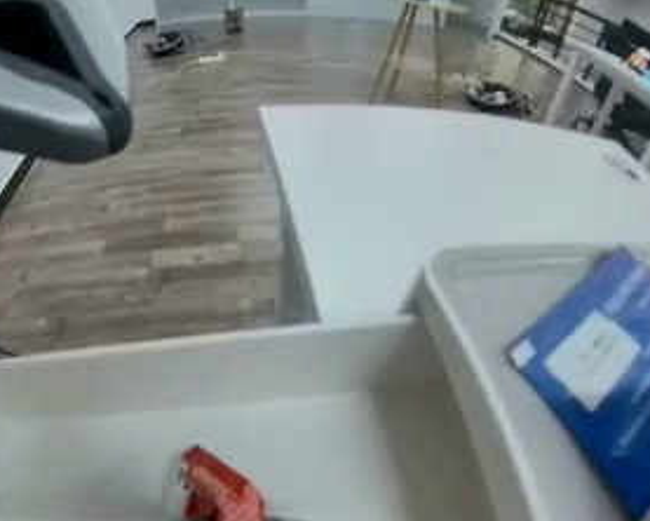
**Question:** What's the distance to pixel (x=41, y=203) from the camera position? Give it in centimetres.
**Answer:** From the lens, pixel (x=41, y=203) is about 142.3 centimetres away.

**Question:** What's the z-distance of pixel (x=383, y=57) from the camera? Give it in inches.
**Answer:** In this image, the depth of pixel (x=383, y=57) is roughly 136.2 inches.

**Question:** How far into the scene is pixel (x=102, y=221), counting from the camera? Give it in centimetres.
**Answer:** The estimated depth of pixel (x=102, y=221) from the camera is 135.0 centimetres.

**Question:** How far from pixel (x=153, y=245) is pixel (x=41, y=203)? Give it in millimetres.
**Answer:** The vector from pixel (x=41, y=203) to pixel (x=153, y=245) has a length of 773 millimetres.

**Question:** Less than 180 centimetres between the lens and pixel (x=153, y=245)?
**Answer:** yep

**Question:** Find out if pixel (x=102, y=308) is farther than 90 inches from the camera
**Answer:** nope

